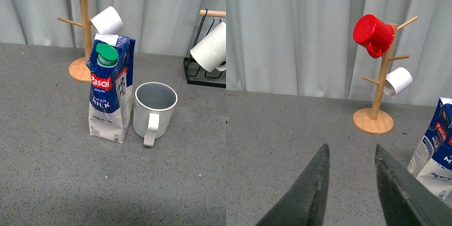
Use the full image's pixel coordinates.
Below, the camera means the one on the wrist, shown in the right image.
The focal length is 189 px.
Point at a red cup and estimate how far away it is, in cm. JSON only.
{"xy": [372, 33], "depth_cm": 39.7}
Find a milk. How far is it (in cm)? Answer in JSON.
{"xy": [447, 146], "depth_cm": 30.7}
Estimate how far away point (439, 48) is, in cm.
60.1
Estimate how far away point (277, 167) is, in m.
0.44
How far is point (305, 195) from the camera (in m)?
0.06
